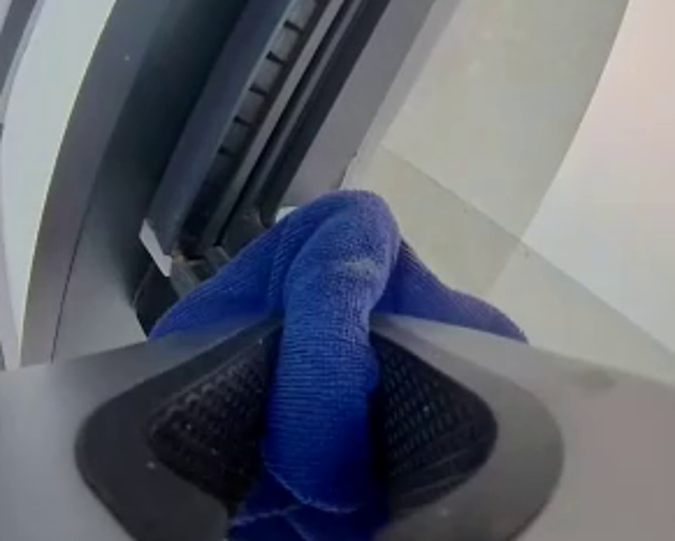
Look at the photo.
(1) please estimate depth for the cloth located at column 325, row 305
Solution: 4.0 in
(2) Need the farther of point column 240, row 330 and point column 214, row 240 from the camera.
Solution: Point column 214, row 240
(3) What's the camera's distance to point column 453, row 87?
Solution: 6.0 in
(4) Which is at less depth: point column 272, row 1 or point column 233, row 198?
Solution: Point column 272, row 1
(5) Let me know the depth of point column 314, row 184.
Solution: 6.4 in
